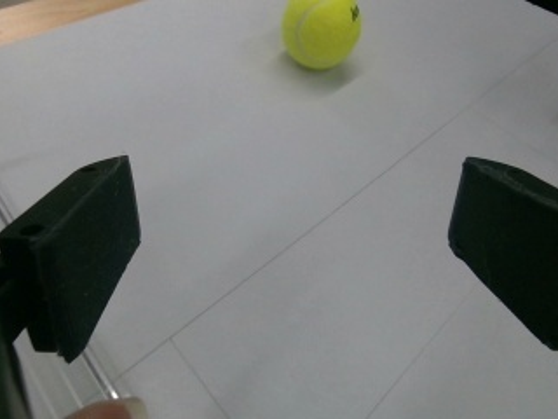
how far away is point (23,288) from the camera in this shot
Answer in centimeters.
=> 6.6 cm
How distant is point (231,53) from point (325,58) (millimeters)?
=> 90 mm
